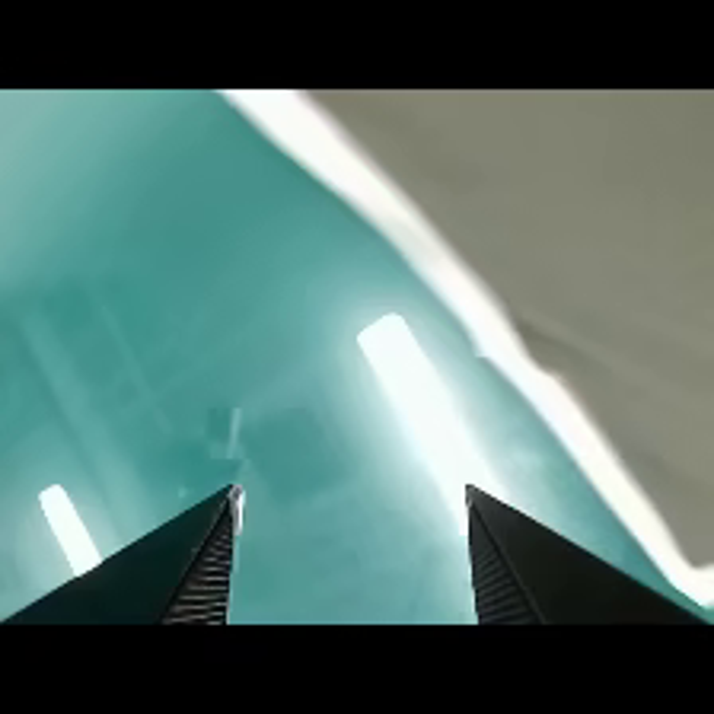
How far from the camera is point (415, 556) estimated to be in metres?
0.393

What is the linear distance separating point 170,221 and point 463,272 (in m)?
0.159

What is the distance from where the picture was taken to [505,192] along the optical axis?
1.135 feet

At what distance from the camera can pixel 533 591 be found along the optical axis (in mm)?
123

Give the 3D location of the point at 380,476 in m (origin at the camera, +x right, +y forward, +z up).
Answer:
(0.038, 0.396, -0.043)

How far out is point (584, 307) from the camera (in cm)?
34.4

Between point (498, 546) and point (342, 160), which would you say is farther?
point (342, 160)

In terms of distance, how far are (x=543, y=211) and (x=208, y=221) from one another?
0.171 metres

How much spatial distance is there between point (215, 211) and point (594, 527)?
0.254 m

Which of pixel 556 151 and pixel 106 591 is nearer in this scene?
pixel 106 591

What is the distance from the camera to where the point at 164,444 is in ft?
1.353

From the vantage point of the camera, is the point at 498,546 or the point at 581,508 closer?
the point at 498,546

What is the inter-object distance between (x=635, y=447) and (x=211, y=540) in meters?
0.269

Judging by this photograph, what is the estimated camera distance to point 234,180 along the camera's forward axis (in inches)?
15.18

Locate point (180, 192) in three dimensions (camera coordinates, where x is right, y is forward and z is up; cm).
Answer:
(-7.0, 39.3, 11.0)

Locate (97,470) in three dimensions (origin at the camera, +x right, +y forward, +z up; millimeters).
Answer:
(-119, 410, -41)

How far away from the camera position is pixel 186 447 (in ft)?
1.341

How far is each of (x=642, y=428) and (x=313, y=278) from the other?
0.178 meters

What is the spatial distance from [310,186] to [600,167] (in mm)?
140

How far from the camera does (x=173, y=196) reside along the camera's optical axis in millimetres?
394

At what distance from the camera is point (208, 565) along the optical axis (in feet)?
0.468
